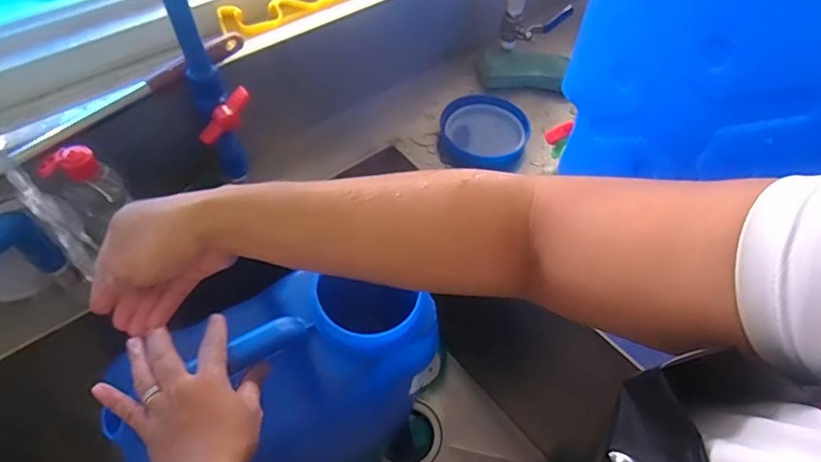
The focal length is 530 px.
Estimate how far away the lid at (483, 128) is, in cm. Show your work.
Opposite edges: (438, 133), (530, 133)
Actual size ~ 13.0 cm
Apparent size = 530 - 438 = 92 px
Depth = focal length * actual size / apparent size = 530 * 13.0 / 92 = 74.9 cm
